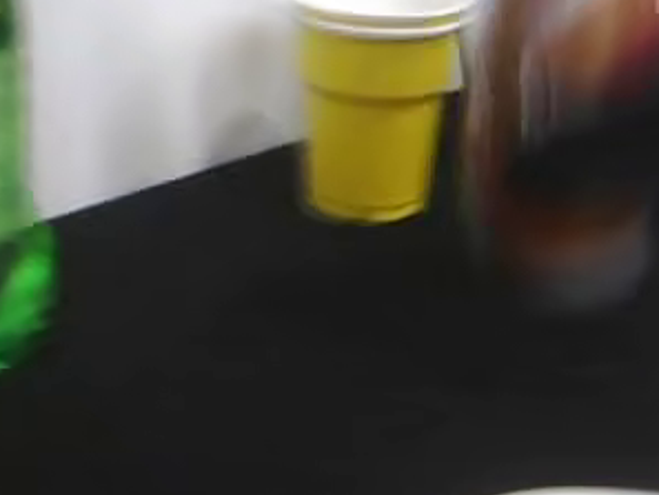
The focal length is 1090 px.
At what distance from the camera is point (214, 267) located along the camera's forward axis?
1.293 feet

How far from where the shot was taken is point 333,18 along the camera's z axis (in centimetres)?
40.3

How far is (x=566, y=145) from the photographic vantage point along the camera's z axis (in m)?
0.282

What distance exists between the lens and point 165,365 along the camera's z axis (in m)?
0.331

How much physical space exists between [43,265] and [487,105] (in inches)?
5.57

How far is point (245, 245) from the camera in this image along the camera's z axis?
0.413 m

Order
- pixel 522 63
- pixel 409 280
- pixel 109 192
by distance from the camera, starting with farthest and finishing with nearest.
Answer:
1. pixel 109 192
2. pixel 409 280
3. pixel 522 63

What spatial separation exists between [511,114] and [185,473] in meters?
0.129

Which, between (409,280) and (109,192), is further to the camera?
(109,192)

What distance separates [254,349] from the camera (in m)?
0.341

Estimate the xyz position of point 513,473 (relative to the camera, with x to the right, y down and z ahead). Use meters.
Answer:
(0.049, 0.060, 0.287)

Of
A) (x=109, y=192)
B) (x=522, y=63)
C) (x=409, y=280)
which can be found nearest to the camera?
(x=522, y=63)

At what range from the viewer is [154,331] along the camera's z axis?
1.146 feet

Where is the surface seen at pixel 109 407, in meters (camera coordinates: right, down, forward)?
(-0.062, 0.045, 0.309)

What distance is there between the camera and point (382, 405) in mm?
315

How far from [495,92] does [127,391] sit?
0.445 feet

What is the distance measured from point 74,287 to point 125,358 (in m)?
0.052

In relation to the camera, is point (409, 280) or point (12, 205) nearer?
point (12, 205)

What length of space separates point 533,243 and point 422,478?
77mm

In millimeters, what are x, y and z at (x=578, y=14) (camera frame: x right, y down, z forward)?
(63, -59, 278)

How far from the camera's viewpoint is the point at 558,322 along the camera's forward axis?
36.5 centimetres

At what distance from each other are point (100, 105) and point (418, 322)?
0.528 feet
